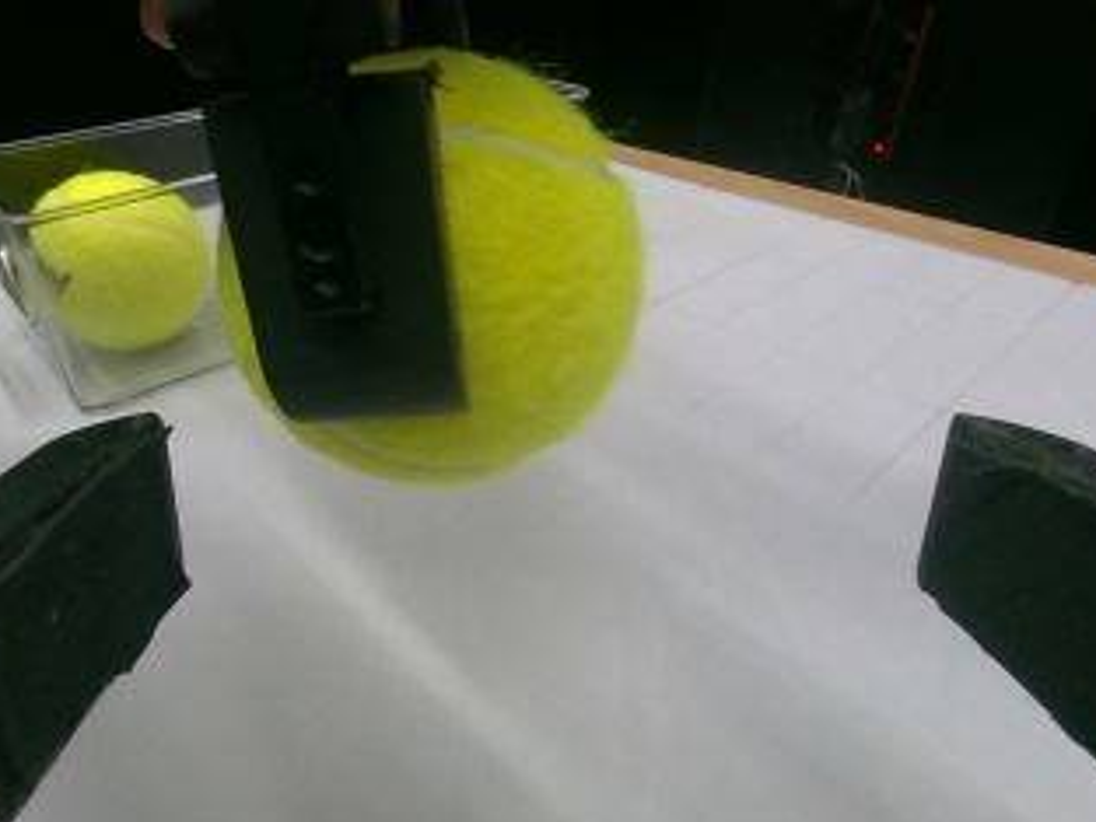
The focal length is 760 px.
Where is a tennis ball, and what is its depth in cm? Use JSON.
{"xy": [124, 253], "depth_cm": 24.6}
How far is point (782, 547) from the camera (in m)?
0.206
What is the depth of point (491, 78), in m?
0.104
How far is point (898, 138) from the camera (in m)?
1.645
